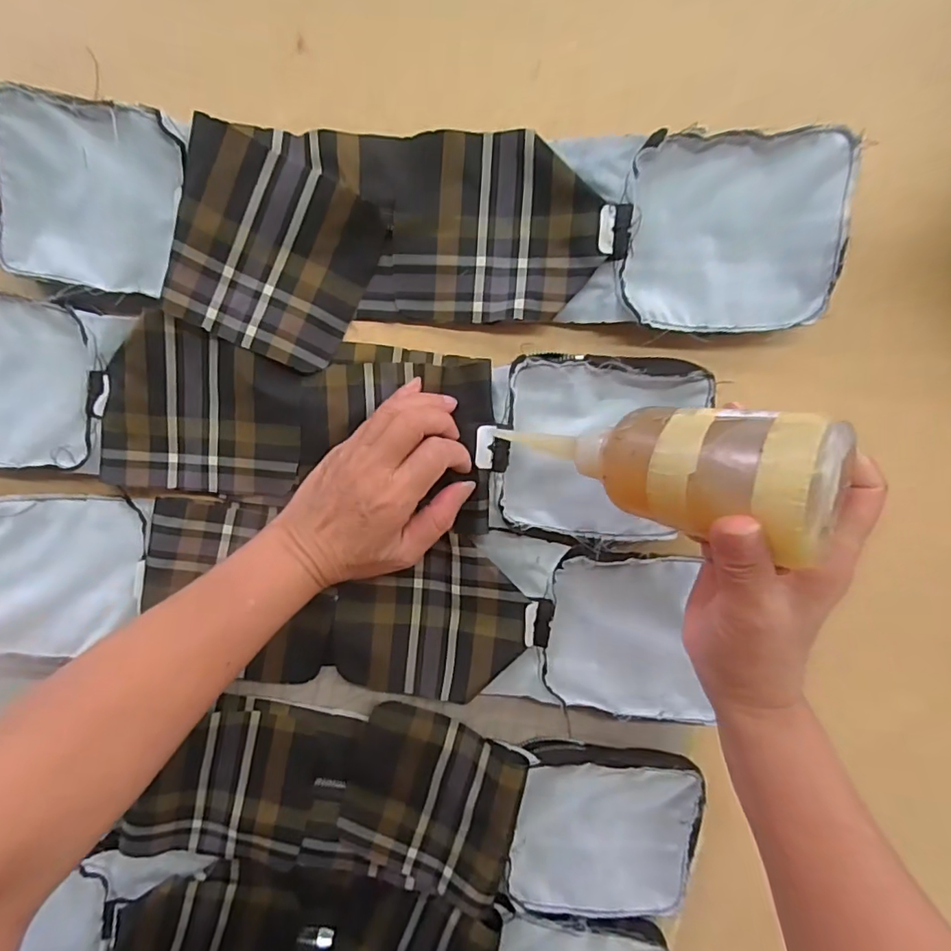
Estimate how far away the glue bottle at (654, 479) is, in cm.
28.1
